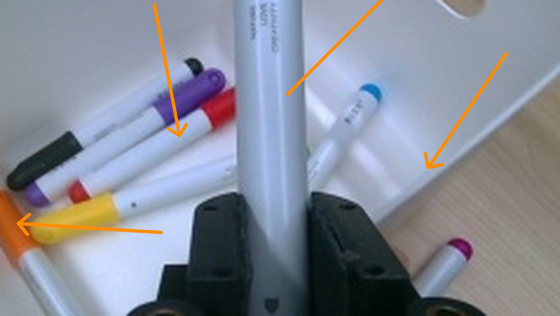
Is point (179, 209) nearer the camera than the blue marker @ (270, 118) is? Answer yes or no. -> no
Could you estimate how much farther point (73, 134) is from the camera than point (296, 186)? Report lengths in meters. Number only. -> 0.172
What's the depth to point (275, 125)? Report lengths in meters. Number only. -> 0.113
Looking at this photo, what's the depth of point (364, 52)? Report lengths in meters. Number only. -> 0.304
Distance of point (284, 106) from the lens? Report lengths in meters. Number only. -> 0.114
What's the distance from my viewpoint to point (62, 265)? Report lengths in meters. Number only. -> 0.262
